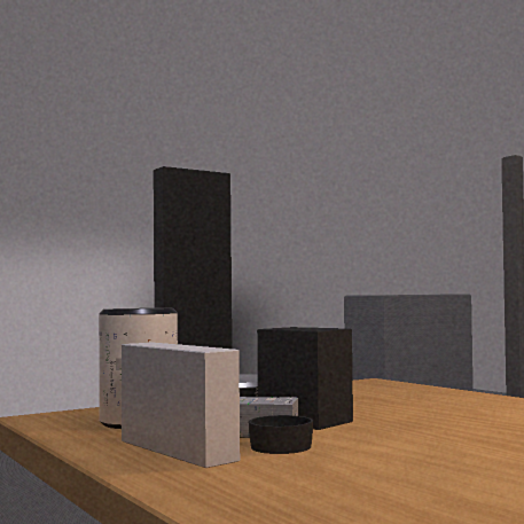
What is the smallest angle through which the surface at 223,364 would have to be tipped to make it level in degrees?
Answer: 90 deg
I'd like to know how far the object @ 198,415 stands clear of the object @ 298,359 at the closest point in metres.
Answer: 0.112 m
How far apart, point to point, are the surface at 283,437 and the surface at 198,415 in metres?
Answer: 0.073 m
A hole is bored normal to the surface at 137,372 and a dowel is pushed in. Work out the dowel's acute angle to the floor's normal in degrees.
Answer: 90 deg
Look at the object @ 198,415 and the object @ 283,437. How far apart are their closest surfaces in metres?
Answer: 0.027 m
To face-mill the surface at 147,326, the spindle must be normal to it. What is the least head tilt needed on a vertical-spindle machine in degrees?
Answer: 90 deg
